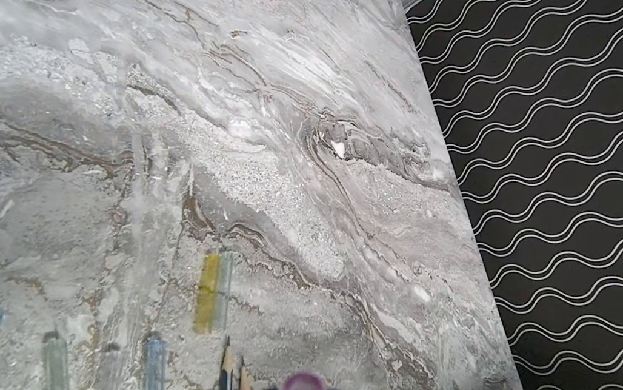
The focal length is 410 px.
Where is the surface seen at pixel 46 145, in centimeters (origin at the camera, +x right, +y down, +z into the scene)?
(-14.1, -2.5, 21.3)

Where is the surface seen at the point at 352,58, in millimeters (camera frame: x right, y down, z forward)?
(50, -158, 498)

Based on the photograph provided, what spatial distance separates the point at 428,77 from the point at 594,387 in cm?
49.3

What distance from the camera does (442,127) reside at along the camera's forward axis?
27.49 inches

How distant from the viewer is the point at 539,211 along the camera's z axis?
58.7 centimetres

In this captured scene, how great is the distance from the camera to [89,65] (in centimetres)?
24.4

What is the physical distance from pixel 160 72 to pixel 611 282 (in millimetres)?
577

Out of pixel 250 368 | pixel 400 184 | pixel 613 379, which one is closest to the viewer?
pixel 250 368

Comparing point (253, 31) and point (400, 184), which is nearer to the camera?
point (253, 31)

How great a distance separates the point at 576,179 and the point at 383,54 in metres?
0.306

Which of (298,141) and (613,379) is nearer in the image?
(298,141)

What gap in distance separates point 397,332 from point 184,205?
24.0 centimetres

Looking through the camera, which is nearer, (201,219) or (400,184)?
(201,219)

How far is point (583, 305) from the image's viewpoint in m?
0.547

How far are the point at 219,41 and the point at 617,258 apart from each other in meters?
0.539

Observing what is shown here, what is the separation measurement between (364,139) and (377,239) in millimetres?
111

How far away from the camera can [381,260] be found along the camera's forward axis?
0.411 metres

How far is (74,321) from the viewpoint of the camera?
0.199 metres

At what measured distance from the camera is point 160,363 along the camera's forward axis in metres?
0.222

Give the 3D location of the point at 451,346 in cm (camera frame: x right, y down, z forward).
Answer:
(15.7, 15.9, 46.2)

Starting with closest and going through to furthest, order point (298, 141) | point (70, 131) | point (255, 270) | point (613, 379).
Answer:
point (70, 131), point (255, 270), point (298, 141), point (613, 379)

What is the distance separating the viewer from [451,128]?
26.98 inches

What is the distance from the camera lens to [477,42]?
0.662m
